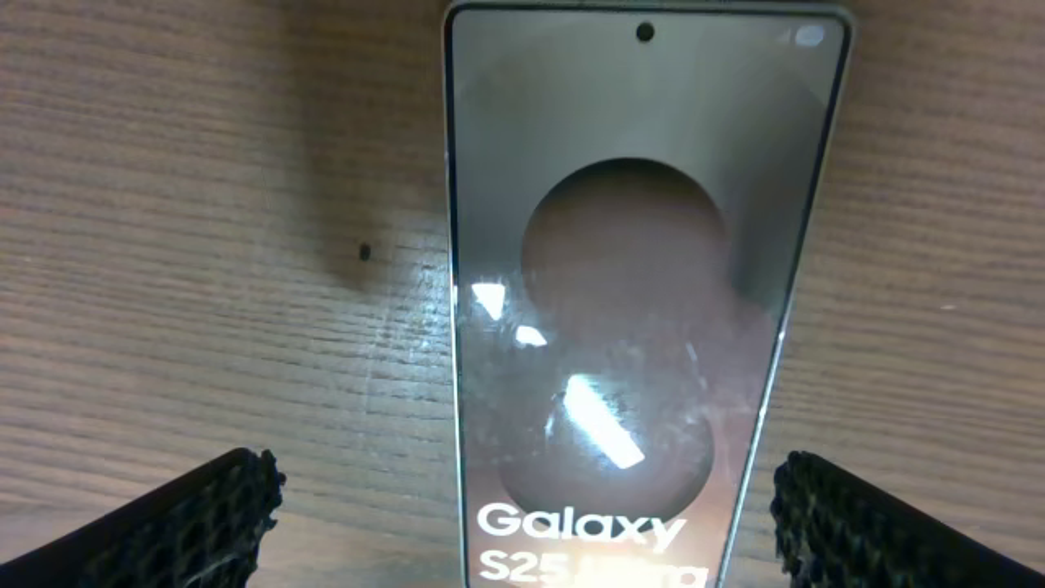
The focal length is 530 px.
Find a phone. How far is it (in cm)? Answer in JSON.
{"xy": [640, 113], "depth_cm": 10.6}
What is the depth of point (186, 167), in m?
0.120
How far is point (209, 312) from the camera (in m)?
0.134
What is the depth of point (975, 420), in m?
0.142
